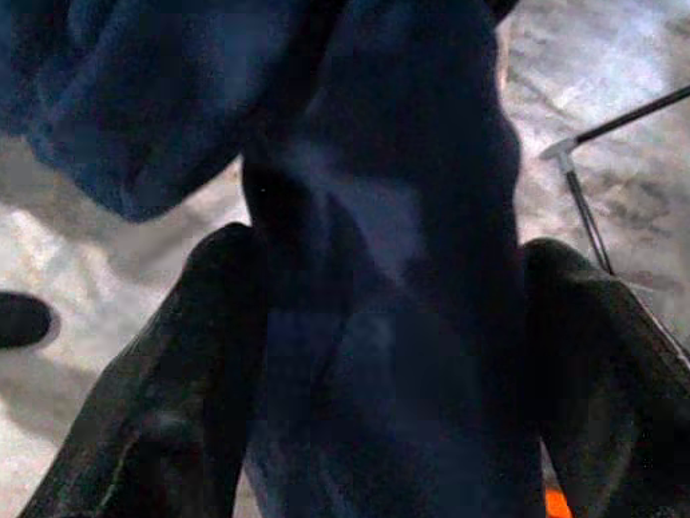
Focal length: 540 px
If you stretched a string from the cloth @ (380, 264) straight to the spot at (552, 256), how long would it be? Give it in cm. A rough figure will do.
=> 3 cm.
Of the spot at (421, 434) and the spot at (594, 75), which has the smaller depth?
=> The spot at (421, 434).
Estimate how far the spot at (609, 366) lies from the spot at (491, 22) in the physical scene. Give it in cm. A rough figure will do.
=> 5 cm.
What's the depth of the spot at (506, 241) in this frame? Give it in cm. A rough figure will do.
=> 8 cm.
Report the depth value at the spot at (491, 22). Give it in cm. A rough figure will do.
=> 8 cm.
